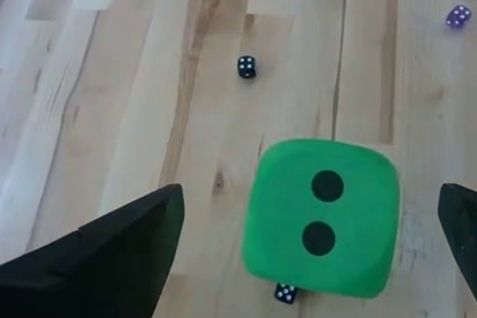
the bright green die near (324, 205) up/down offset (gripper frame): 1.8 inches down.
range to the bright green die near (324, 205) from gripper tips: 3.4 inches.
